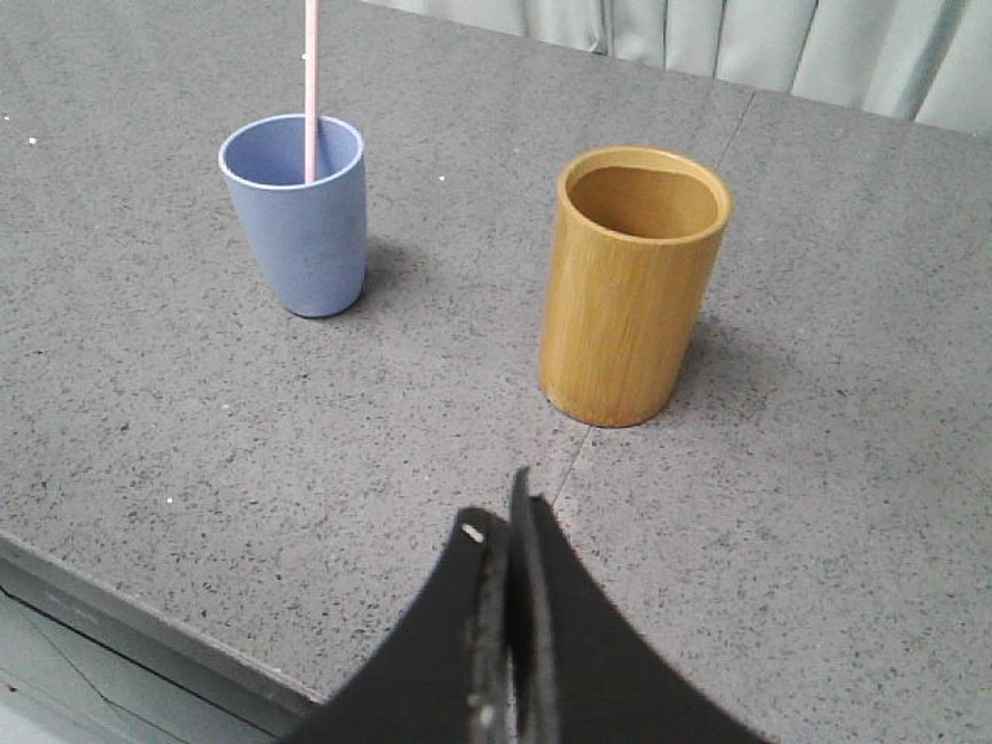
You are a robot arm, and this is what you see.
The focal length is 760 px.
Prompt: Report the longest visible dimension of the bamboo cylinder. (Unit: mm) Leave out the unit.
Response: 148

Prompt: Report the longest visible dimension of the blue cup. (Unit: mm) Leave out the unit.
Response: 118

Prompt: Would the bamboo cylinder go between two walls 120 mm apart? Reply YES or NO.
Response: YES

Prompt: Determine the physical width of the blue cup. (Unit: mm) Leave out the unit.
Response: 68

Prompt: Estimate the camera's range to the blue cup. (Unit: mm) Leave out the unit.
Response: 420

